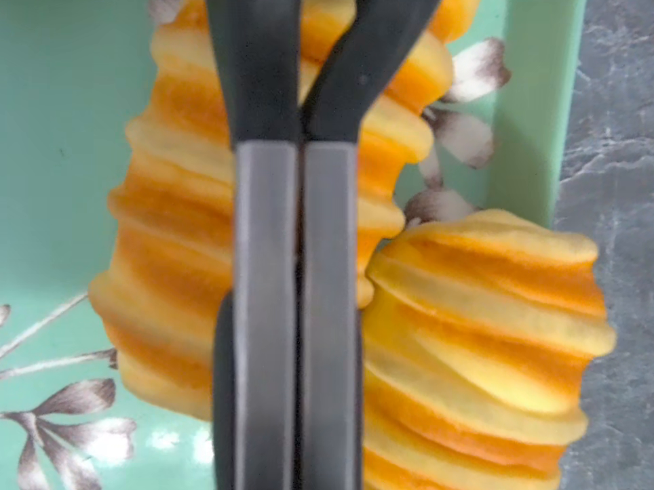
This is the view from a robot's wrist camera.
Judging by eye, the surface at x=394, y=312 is 11.5 cm from the camera.
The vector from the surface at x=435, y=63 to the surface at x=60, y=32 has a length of 9.1 cm.
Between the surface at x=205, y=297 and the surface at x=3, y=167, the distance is 6.9 cm.
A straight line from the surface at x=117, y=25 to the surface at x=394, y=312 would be 9.7 cm long.
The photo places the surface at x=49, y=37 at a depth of 11.0 cm.
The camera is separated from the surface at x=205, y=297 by 9.3 cm.
